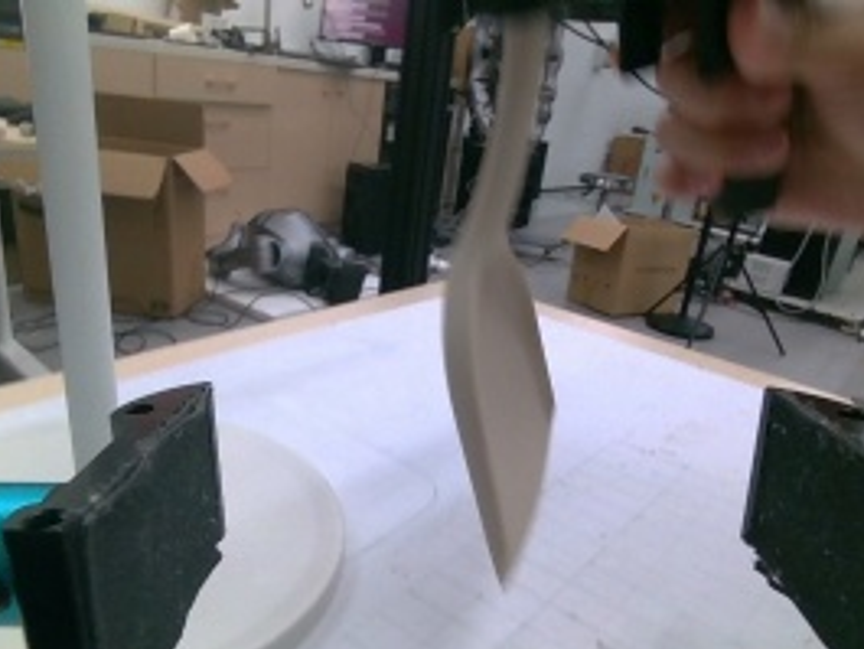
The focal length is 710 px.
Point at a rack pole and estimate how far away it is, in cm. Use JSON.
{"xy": [73, 210], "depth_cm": 24.1}
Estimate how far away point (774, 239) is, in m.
3.41
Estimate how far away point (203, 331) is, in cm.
213.9
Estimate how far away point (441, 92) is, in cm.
139.1
